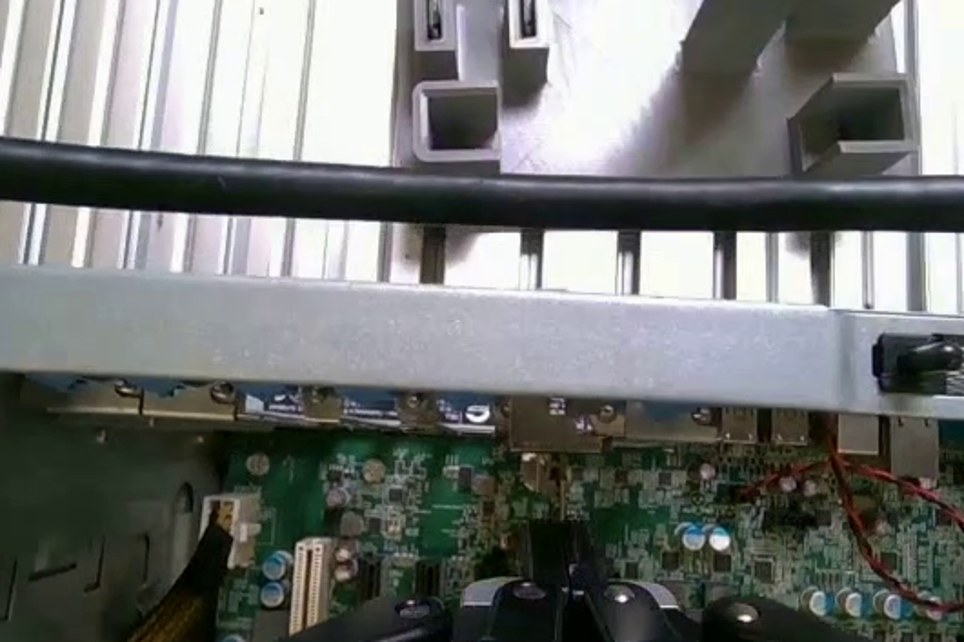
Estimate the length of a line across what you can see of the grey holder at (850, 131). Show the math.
True size ≈ 4.5 cm
Edges: (788, 130), (907, 120)
Size in the image = √((907 - 788)² + (130 - 120)²) = 119 px
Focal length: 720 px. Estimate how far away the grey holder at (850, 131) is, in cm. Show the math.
Distance from the camera = focal length × true size / size in the image = 720 × 4.5 / 119 = 27.2 cm
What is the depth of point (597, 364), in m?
0.11
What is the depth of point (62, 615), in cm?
17.4
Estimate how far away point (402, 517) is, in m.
0.26
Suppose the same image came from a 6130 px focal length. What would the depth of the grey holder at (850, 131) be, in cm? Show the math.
Distance from the camera = focal length × true size / size in the image = 6130 × 4.5 / 119 = 231.8 cm
